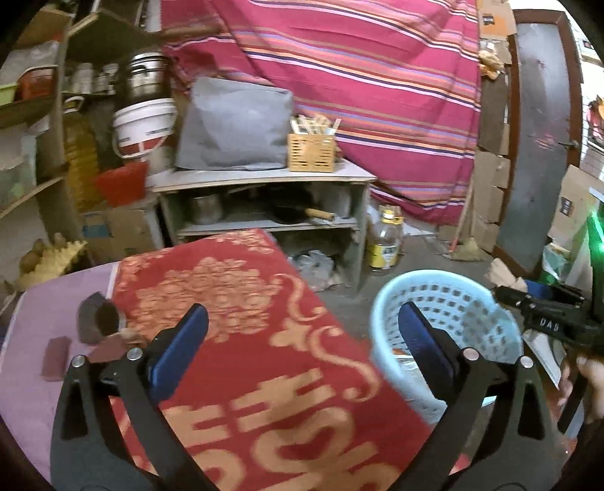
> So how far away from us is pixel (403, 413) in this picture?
approximately 17cm
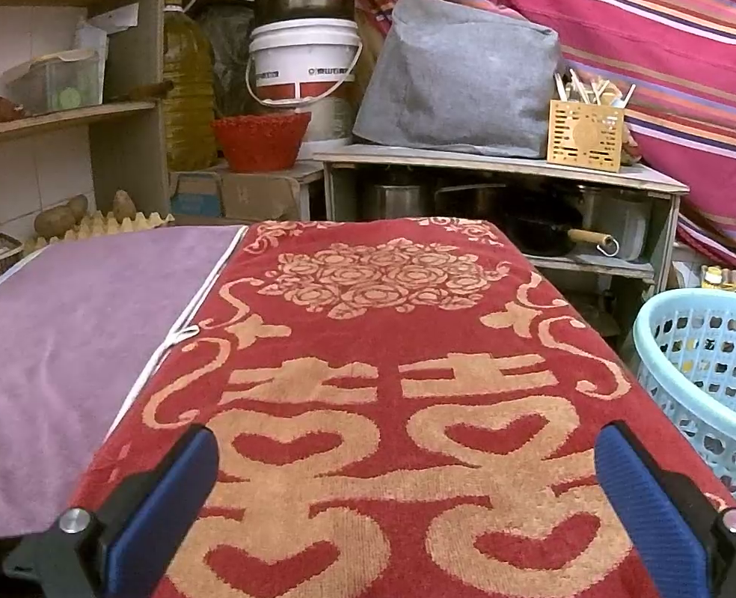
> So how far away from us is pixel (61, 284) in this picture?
approximately 47cm
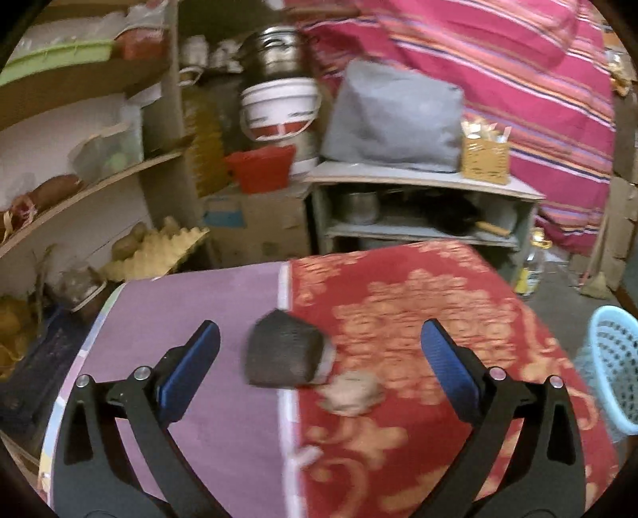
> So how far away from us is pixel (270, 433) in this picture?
approximately 18cm
